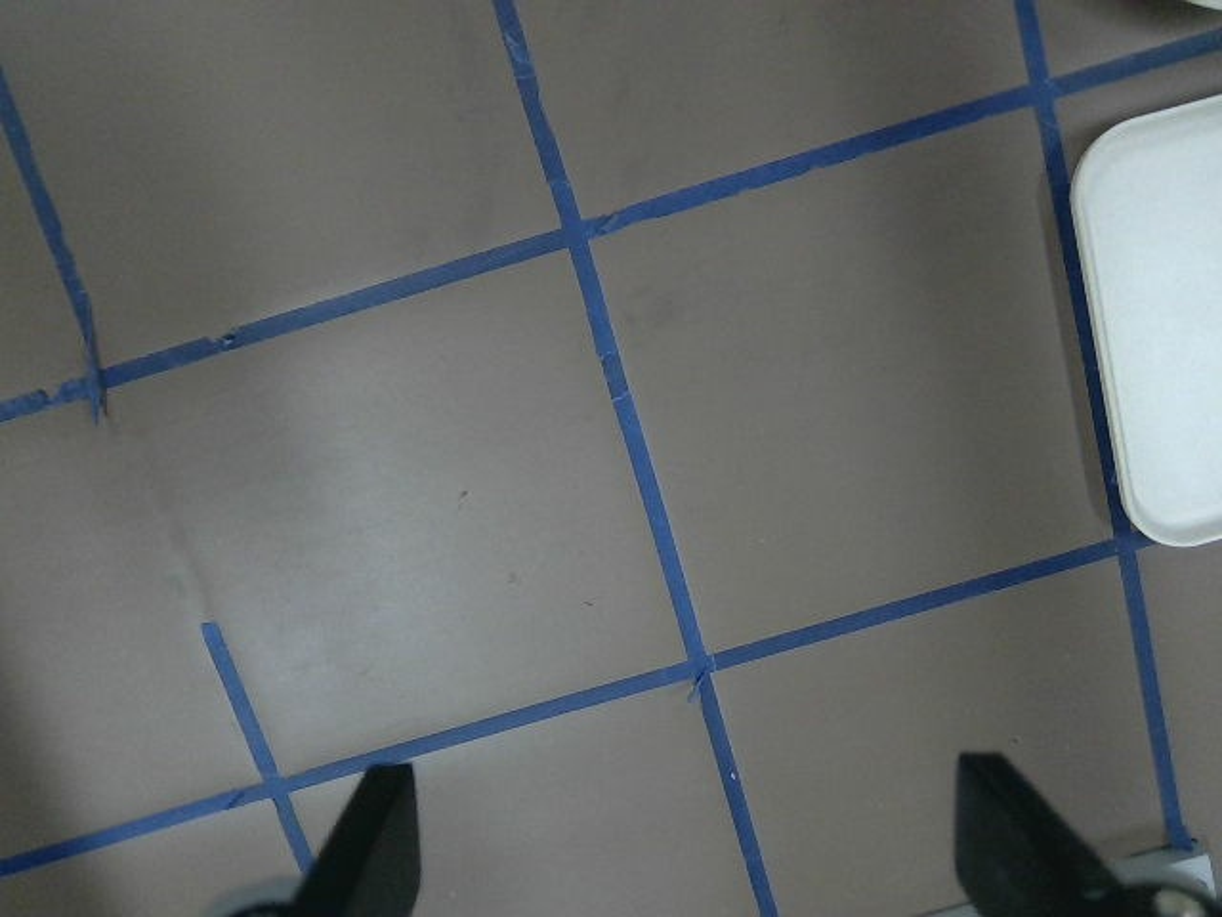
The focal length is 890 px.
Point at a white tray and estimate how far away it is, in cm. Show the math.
Location: (1148, 182)
Edge pixels: (1146, 117), (1146, 533)
Size in the image = 533 - 117 = 416 px
Physical size: about 21.1 cm
Depth = focal length * physical size / size in the image = 890 * 21.1 / 416 = 45.1 cm
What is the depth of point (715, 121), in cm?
43.1
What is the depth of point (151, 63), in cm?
42.0
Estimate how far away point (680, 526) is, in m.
0.47
